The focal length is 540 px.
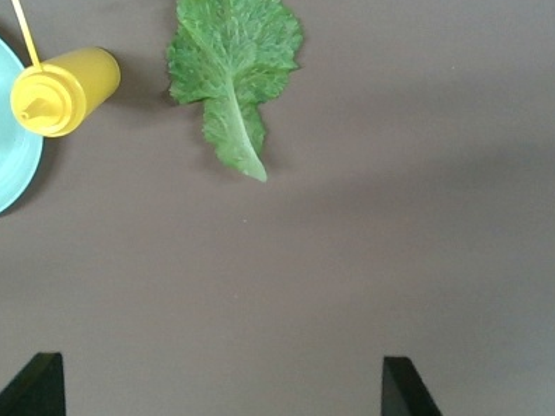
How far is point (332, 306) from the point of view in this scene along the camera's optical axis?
57.5 centimetres

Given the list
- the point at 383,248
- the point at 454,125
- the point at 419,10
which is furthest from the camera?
the point at 383,248

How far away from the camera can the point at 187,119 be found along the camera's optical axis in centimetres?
49.2

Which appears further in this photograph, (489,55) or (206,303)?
(206,303)

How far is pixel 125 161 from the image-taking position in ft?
1.635

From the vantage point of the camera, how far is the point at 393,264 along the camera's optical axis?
56.5 centimetres

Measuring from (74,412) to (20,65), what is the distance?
0.371 m

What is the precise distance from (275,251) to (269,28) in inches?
8.50

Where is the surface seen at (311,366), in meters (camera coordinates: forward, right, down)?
(0.599, 0.037, 0.170)

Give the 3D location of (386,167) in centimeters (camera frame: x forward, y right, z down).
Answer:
(52.8, 10.5, -4.0)

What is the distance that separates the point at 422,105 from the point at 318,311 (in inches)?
9.22

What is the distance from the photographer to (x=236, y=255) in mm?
543

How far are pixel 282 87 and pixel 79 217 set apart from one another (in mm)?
228

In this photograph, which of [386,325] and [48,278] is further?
[386,325]

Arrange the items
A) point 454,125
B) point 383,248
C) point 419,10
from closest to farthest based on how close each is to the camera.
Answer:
point 419,10 < point 454,125 < point 383,248

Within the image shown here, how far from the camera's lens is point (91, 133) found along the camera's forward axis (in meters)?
0.486

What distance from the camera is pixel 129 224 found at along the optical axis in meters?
0.521

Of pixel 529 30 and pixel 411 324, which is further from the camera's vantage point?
pixel 411 324

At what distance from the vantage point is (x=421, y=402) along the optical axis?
0.415 feet

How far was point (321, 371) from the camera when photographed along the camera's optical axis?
0.603m

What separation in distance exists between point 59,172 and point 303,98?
0.236 metres

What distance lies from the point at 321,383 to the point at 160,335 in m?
0.184

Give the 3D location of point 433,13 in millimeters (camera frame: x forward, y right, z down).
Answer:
(481, 141, -176)
